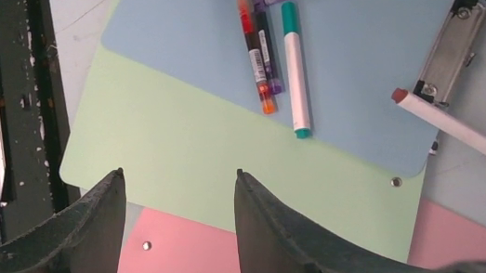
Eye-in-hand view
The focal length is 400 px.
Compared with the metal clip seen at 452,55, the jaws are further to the left in the image.
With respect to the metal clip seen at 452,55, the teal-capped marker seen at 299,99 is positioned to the left in the frame.
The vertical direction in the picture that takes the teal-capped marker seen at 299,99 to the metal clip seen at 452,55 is up.
